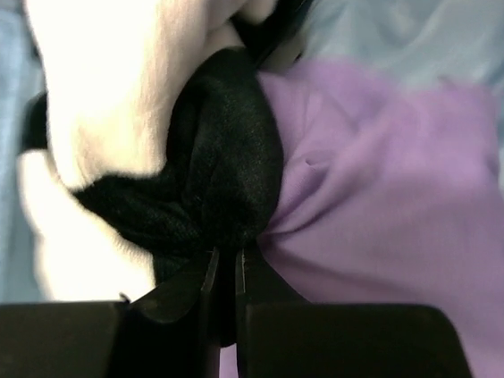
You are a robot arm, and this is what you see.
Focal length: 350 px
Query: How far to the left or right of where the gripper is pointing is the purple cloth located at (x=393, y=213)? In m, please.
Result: Close to 0.07m right.
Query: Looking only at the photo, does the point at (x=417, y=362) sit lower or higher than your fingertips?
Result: The point at (x=417, y=362) is lower in the photo.
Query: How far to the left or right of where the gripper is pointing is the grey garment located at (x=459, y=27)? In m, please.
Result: Close to 0.11m right.
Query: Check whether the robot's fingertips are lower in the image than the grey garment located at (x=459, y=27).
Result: Yes.
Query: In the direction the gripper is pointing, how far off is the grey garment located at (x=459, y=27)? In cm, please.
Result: Approximately 8cm.
